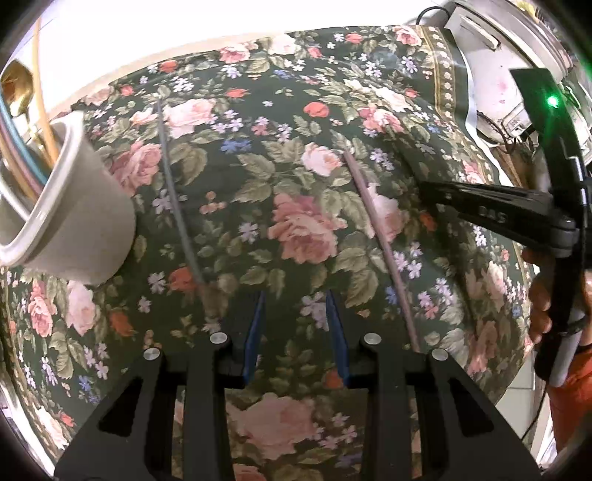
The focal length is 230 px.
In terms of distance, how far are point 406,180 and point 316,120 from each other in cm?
10.5

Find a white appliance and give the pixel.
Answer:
(492, 63)

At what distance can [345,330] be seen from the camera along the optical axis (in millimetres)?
84

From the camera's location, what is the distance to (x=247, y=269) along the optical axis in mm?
148

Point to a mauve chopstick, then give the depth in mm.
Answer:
(385,246), 171 mm

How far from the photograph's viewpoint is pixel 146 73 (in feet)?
0.60

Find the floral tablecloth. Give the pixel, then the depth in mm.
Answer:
(296, 111), 205 mm

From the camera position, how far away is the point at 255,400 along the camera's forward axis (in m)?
0.12

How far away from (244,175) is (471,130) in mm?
394

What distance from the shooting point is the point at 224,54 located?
214mm

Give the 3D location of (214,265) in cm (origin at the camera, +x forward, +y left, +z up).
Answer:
(14.5, 5.5, -1.8)

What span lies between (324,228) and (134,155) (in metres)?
0.18

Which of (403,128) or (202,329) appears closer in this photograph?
(202,329)

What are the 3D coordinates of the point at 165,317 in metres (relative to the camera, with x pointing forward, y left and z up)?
(0.127, 0.088, -0.053)

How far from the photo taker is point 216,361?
0.214 feet

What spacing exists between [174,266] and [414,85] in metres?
0.38

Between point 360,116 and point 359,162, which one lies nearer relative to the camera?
point 359,162

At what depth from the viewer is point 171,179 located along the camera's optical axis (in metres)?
0.16

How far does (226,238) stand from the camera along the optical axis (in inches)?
5.99

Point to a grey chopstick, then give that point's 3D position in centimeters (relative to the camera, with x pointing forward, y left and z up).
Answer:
(178, 207), at (15.3, 8.8, 2.3)

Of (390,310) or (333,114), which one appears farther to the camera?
(333,114)

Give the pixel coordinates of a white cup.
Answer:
(74, 229)
